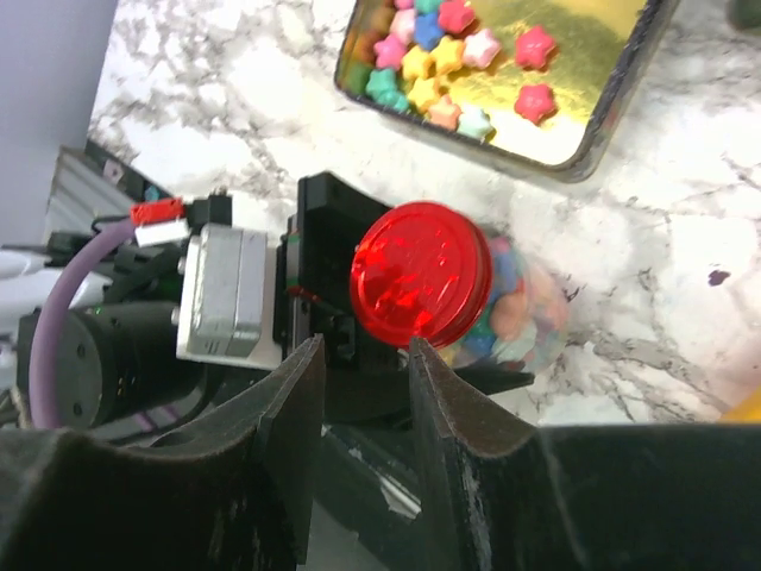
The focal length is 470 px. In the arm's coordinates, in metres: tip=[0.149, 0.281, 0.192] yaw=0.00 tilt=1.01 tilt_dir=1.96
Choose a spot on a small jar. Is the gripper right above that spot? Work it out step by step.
Small jar: at (436, 278)
Spot straight below the gripper: (451, 335)
Error right in the image ~ 0.004 m
Error up in the image ~ 0.024 m
Image right, in the arm's axes = (cos(yaw), sin(yaw)) = (cos(0.00), sin(0.00)) = (1.000, 0.000)
Image up, in the arm's axes = (-sin(yaw), cos(yaw)) = (0.000, 1.000)
Move = error right * image right + error up * image up = 0.004 * (1.000, 0.000) + 0.024 * (0.000, 1.000) = (0.004, 0.024) m
Goal = tip + move = (0.149, 0.281) + (0.004, 0.024) = (0.153, 0.305) m
Distance to move = sqrt(0.004**2 + 0.024**2) = 0.024 m
Lined up (within 0.02 m)? 0.024 >= 0.02, so no
